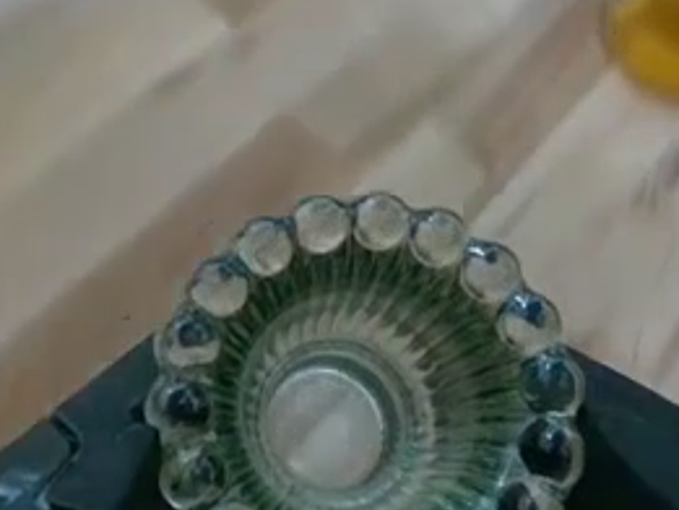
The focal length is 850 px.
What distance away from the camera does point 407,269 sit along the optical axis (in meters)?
0.09

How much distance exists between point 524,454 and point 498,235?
286 millimetres

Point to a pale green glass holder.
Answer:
[365, 407]

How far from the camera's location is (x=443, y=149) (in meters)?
0.38

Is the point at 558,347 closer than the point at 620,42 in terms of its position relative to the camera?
Yes

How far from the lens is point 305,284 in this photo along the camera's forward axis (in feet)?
0.28

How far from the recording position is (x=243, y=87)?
35.8cm

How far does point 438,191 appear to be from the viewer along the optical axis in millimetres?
364

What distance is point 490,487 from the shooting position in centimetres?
8.3

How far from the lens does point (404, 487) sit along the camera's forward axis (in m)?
0.08

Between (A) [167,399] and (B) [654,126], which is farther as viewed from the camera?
(B) [654,126]

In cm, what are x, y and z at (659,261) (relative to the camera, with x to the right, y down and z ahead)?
(13.9, 0.2, 38.2)

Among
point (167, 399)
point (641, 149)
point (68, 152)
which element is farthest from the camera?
point (641, 149)

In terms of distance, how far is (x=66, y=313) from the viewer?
0.953 ft

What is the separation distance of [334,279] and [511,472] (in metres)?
0.03

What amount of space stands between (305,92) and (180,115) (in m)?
0.06

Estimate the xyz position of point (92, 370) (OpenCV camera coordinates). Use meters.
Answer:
(-0.085, 0.040, 0.285)
